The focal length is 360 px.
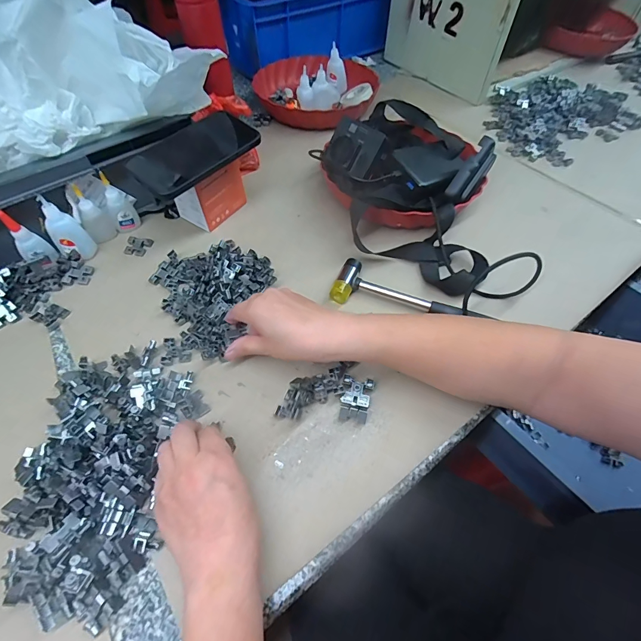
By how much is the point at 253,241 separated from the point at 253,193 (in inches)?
4.67

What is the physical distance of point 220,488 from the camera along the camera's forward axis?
0.264 m

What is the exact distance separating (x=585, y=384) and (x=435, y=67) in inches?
32.27

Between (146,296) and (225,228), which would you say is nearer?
(146,296)

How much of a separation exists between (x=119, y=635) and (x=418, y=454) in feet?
0.910

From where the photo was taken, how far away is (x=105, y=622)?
27.2 centimetres

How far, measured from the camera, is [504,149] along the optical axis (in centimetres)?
66.6

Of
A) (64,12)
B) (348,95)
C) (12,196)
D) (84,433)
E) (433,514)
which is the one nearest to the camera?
(84,433)

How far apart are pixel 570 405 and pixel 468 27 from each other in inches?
31.14

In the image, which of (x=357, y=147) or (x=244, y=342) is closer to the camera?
(x=244, y=342)

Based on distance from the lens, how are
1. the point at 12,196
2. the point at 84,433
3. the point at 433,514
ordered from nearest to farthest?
the point at 84,433 < the point at 12,196 < the point at 433,514

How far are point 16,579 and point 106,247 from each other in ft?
1.276

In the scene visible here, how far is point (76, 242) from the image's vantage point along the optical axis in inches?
18.77

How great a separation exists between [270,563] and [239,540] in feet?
0.198

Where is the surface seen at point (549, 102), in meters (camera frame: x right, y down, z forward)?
(0.465, -0.441, 0.729)

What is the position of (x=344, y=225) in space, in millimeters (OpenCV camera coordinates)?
(35, -138, 524)

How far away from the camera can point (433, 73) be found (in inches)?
32.50

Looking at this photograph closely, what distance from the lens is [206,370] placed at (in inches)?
15.53

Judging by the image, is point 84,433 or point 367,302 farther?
point 367,302

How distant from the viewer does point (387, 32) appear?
89.9 cm

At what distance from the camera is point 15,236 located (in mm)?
436

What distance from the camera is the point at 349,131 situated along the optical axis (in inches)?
21.11

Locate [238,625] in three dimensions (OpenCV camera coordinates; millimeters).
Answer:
(-52, 192, 226)
